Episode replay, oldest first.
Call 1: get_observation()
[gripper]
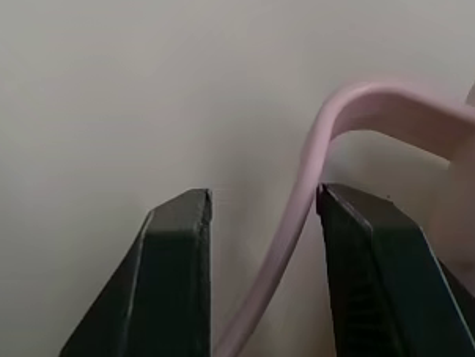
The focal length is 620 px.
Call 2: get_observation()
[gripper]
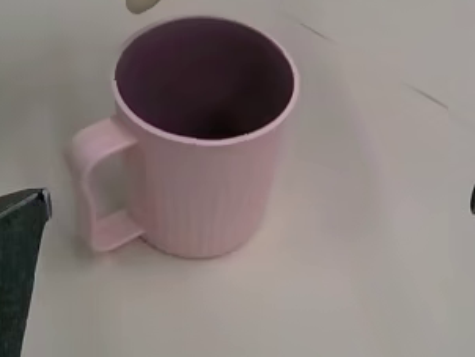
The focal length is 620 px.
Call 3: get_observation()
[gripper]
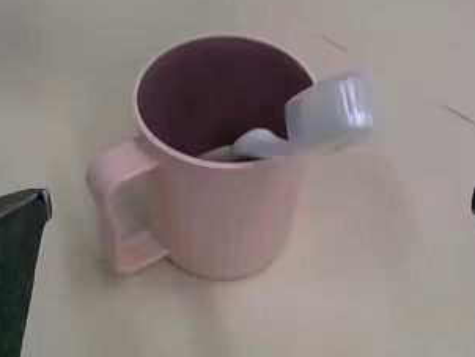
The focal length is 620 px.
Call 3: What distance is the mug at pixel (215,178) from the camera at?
roughly 25.4cm
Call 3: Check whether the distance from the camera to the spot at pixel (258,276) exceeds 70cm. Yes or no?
no
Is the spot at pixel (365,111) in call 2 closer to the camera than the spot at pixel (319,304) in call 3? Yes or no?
no
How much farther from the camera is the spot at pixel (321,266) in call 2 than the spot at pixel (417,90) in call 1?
21.9cm
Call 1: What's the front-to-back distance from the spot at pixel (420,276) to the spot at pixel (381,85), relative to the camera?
roughly 3.2cm
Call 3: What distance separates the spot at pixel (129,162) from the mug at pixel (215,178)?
roughly 3.6cm
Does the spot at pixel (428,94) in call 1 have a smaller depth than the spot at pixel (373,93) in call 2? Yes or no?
yes
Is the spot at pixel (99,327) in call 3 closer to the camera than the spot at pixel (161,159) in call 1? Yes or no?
no
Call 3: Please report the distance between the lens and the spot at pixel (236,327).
roughly 29.8cm
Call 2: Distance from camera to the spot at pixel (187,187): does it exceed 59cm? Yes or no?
no
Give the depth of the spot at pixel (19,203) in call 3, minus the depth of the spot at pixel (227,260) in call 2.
-22.5cm
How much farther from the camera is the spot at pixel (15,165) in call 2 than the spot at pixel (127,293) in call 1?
26.5cm
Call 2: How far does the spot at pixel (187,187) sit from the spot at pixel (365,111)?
roughly 16.6cm
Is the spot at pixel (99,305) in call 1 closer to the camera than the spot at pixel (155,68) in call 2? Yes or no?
yes
